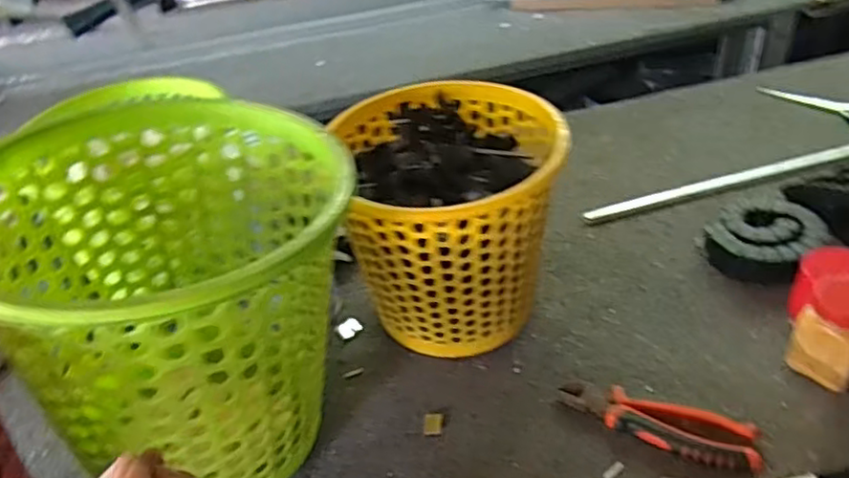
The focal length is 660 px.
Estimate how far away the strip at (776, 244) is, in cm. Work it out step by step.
Opposite edges: (700, 239), (836, 239)
Actual span ≈ 13.5 cm
Span in the image = 836 - 700 = 136 px
Depth = focal length · actual span / span in the image = 660 · 13.5 / 136 = 65.5 cm
